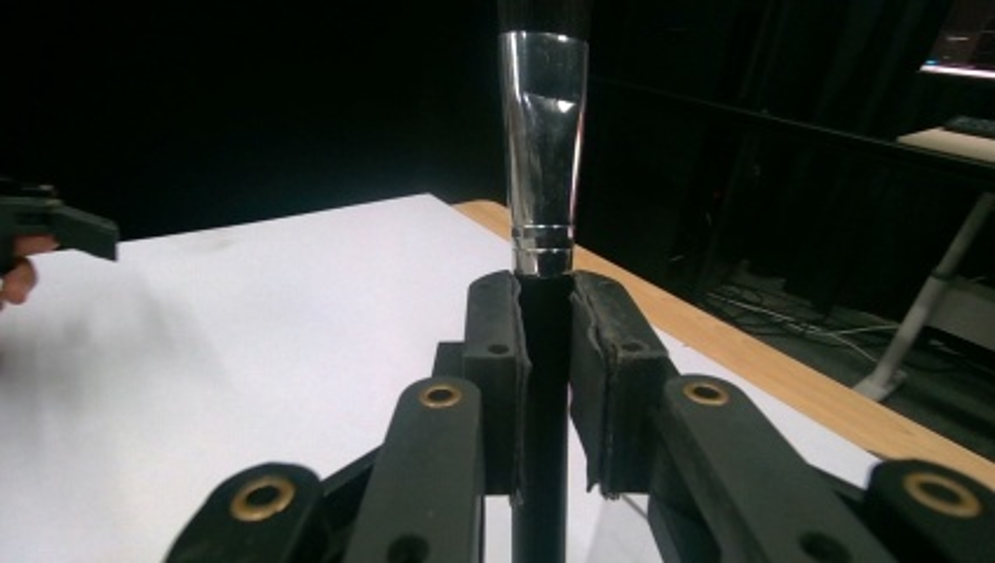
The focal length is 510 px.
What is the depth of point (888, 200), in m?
1.634
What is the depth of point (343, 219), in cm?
58.6
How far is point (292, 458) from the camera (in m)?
0.289
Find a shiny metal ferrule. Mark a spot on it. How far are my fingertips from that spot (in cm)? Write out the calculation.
Where the fingertips would meet: pixel (537, 311), depth ≈ 11.2 cm
Shiny metal ferrule: pixel (543, 57), depth ≈ 8.3 cm
Forward = object depth − fingertip depth = 8.3 − 11.2 = -2.9 cm
Right of the fingertips ≈ -0.1 cm
Down from the fingertips ≈ -4.3 cm
Distance = √(forward² + right² + down²) = √((-2.9)² + (-0.1)² + (-4.3)²) = 5.2 cm
